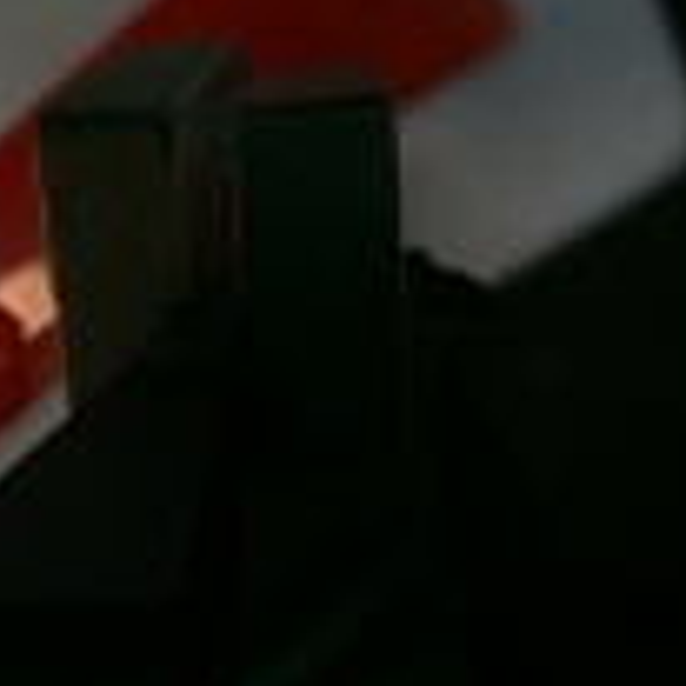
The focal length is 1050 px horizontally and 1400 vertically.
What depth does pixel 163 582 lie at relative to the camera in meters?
0.08

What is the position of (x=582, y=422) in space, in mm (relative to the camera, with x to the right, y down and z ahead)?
(22, 5, 98)

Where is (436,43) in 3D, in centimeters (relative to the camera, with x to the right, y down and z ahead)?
(1.9, -4.6, 21.3)

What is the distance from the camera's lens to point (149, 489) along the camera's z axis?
8.9cm

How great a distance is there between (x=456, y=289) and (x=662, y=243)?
0.10m

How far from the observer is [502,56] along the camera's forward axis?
21.3 centimetres

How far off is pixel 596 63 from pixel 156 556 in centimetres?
15.7

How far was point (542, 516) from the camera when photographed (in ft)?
0.28

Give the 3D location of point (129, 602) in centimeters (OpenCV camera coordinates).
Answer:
(-1.5, 1.4, 7.5)

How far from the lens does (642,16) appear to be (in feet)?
0.68

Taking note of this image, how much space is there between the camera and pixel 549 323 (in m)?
0.23

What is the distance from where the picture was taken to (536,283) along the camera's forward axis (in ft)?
0.74

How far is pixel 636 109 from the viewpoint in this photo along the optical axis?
214 millimetres

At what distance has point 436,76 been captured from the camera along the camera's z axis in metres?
0.21

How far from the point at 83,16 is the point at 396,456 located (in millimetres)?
133
